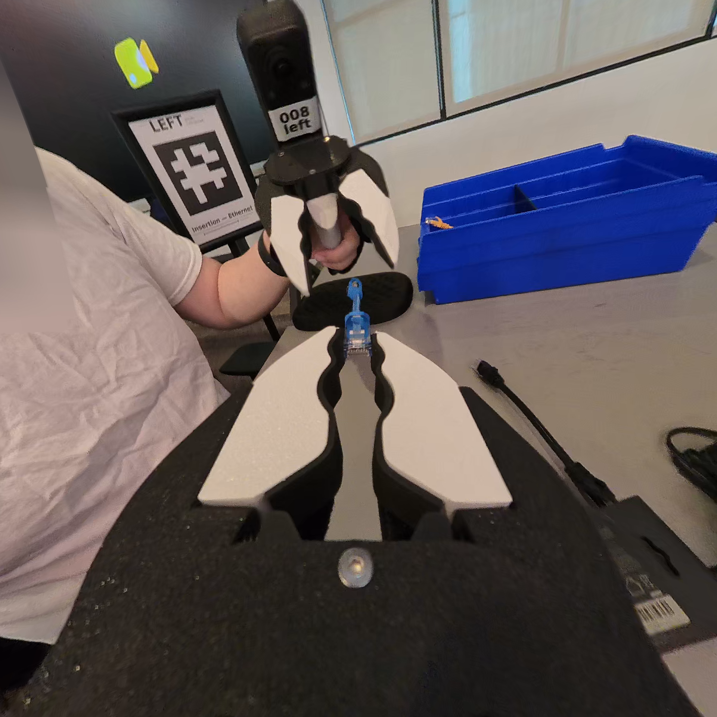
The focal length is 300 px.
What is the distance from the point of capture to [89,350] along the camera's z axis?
0.293 metres

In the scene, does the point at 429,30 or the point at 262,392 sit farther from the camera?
the point at 429,30

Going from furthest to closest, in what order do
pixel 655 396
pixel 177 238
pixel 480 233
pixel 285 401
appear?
1. pixel 177 238
2. pixel 480 233
3. pixel 655 396
4. pixel 285 401

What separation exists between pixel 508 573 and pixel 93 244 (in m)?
0.448

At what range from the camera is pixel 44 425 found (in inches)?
9.92

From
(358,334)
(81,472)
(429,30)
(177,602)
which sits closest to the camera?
(177,602)

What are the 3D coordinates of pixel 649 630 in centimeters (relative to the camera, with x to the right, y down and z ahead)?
(12.2, 11.4, 12.6)

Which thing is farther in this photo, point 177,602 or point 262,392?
point 262,392

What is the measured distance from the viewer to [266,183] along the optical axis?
0.249 m

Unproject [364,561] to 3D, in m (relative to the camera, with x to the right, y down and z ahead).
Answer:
(0.001, 0.034, 0.051)

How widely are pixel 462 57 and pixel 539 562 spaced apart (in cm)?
302.3

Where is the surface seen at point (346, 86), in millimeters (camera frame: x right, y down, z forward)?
(-93, -2090, 2311)

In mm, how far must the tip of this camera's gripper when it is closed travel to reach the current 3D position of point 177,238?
419

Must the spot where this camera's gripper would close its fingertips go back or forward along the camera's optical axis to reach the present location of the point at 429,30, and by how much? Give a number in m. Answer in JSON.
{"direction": "forward", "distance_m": 1.895}

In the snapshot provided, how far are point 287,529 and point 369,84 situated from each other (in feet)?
10.039

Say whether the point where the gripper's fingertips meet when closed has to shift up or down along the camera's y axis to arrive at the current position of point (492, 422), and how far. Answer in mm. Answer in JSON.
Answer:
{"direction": "down", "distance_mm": 28}

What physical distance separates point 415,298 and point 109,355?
37.2 cm

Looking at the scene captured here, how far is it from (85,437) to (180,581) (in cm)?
31.8

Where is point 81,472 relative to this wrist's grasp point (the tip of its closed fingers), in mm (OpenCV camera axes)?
(-246, 112, 125)

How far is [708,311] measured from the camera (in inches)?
11.02

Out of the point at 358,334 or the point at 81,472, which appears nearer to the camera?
the point at 358,334

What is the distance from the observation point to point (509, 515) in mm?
60

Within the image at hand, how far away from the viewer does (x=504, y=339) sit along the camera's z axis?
12.79 inches

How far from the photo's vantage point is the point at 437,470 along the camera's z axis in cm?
6.9

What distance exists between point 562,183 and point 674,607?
51.9cm

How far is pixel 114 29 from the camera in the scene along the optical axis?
123.8 cm

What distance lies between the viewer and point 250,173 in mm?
809
